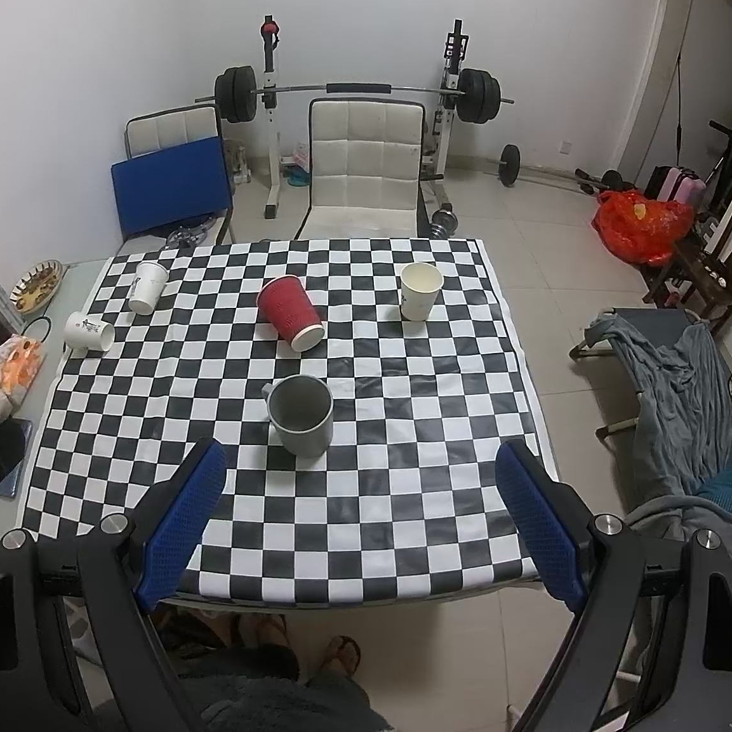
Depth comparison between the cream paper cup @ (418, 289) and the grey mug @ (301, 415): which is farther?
The cream paper cup.

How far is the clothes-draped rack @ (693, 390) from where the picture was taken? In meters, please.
Roughly 1.168 m.

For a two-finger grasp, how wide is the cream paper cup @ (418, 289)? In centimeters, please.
Roughly 6.5 cm.

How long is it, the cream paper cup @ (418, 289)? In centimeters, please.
Roughly 10.4 cm.

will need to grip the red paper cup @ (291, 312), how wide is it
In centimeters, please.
Roughly 7.6 cm.

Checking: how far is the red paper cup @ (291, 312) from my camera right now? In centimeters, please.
Roughly 61.9 cm.

